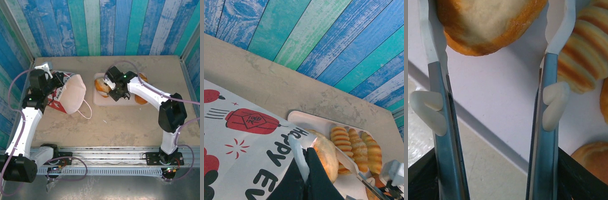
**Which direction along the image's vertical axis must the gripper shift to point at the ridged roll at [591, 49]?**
Up.

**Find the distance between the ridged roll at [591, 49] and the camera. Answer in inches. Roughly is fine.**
6 inches.

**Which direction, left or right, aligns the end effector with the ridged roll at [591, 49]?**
Right.

